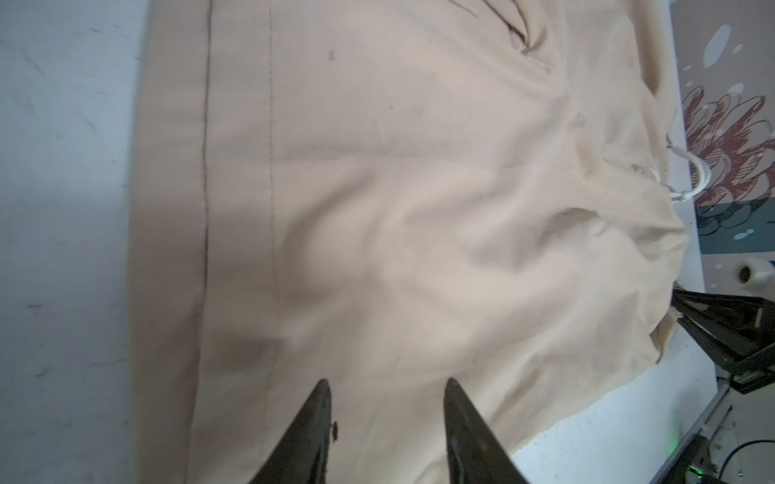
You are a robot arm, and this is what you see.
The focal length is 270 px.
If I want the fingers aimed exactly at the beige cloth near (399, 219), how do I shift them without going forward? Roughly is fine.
0.01 m right and 0.03 m up in the gripper frame.
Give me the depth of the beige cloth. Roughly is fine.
Depth: 0.14 m.
